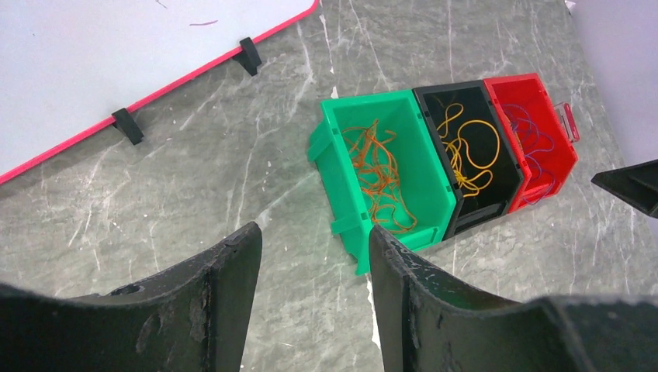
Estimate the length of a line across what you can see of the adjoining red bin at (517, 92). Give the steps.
Real span ≈ 18.0 cm
Opposite edges: (521, 75), (545, 197)
Span in the image = sqrt((545 - 521)^2 + (197 - 75)^2) = 124 px
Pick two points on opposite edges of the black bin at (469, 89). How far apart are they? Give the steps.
Real span ≈ 18.0 cm
Opposite edges: (457, 83), (486, 221)
Span in the image = sqrt((486 - 457)^2 + (221 - 83)^2) = 141 px
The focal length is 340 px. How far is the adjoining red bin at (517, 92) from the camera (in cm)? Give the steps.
Distance = focal length * real span / span in the image = 340 * 18.0 / 124 = 49.4 cm
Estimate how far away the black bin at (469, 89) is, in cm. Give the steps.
Distance = focal length * real span / span in the image = 340 * 18.0 / 141 = 43.4 cm
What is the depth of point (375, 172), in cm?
43.0
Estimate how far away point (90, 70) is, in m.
0.29
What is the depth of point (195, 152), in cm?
35.9
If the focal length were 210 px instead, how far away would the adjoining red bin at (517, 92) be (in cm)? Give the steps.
Distance = focal length * real span / span in the image = 210 * 18.0 / 124 = 30.5 cm
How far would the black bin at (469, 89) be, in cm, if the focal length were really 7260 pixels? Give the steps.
Distance = focal length * real span / span in the image = 7260 * 18.0 / 141 = 926.8 cm
